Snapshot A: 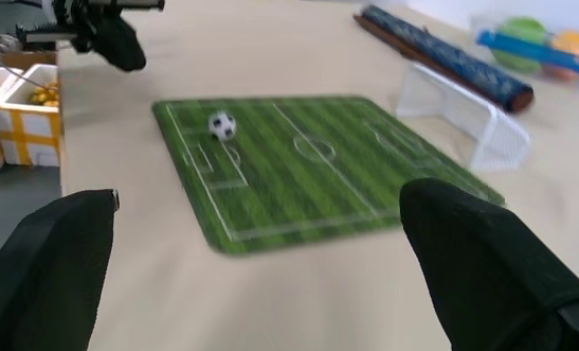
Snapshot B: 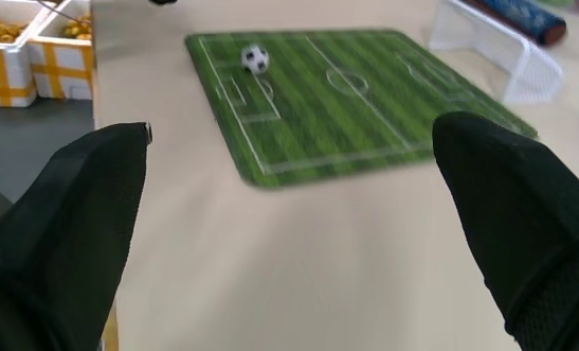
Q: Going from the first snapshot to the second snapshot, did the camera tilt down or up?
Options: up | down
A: down
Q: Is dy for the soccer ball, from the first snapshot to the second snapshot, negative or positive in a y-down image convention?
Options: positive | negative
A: negative
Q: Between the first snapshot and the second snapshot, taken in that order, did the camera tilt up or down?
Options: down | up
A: down
